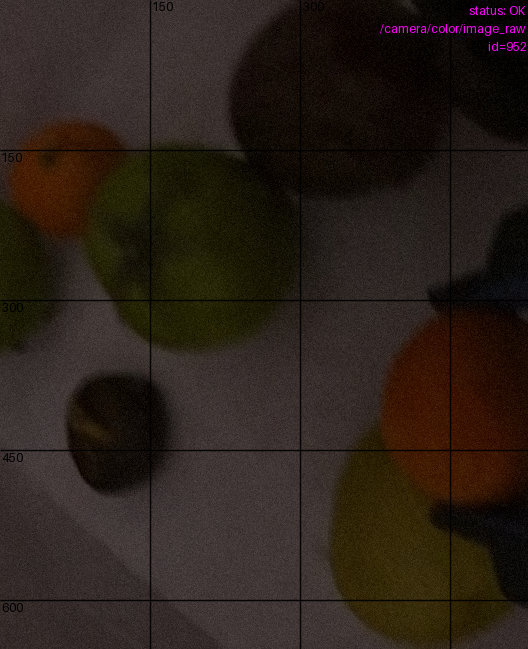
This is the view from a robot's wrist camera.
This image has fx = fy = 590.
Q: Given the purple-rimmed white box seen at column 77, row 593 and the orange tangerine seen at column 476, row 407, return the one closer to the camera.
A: the orange tangerine
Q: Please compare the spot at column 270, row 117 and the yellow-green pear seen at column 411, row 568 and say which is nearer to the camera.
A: the yellow-green pear seen at column 411, row 568
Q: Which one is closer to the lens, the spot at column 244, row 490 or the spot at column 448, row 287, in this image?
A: the spot at column 448, row 287
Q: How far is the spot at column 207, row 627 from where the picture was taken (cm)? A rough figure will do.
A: 20 centimetres
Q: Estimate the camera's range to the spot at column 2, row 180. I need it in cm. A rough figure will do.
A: 23 centimetres
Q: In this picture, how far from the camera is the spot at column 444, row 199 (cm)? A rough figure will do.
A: 19 centimetres
